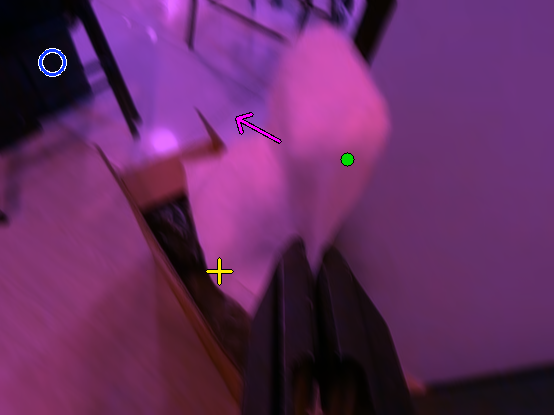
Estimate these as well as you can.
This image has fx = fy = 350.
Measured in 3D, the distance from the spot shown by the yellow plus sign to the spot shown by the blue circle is 96.4 cm.
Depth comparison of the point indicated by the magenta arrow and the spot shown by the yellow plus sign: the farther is the point indicated by the magenta arrow.
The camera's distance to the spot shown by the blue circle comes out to 85.8 cm.
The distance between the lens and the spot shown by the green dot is 8.3 cm.
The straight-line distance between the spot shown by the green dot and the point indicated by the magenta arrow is 100.8 cm.
